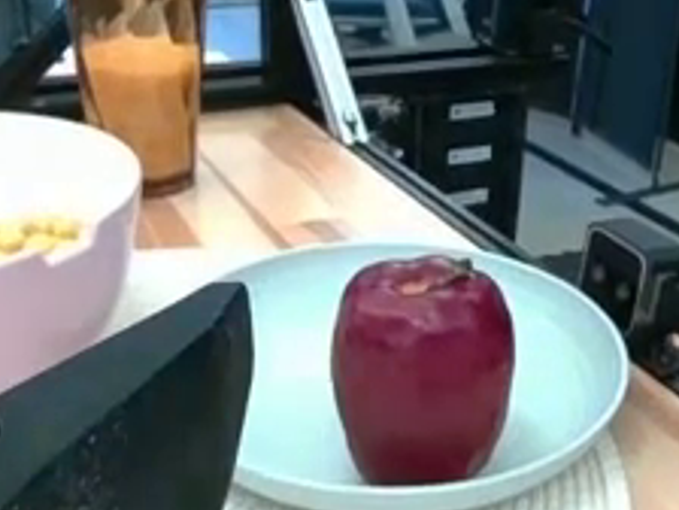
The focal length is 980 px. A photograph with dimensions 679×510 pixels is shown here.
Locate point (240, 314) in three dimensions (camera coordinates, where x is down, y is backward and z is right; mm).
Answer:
(6, -107, -10)

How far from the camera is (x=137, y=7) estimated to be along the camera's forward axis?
23.19 inches

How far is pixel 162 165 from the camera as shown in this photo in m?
0.646

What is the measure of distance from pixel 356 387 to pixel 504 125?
0.639 meters

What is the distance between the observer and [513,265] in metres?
0.485

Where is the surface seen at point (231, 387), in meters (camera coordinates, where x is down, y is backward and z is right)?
(0.013, -0.103, -0.010)

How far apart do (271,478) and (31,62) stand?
1.568 feet

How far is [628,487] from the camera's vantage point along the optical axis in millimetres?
380

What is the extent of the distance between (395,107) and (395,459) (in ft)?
1.897

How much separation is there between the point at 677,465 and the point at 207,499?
1.096ft

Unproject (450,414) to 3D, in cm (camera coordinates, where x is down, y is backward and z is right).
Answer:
(5.4, -33.8, 3.9)

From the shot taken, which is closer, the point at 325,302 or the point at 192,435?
the point at 192,435

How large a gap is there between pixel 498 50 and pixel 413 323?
660 mm

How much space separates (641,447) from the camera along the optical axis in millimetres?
401

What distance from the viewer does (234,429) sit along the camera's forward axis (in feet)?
0.346

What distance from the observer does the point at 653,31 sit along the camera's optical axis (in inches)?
125.84

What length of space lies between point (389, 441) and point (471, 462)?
0.033 meters

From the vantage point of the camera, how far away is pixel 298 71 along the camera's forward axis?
2.702ft

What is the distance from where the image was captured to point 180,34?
609 mm
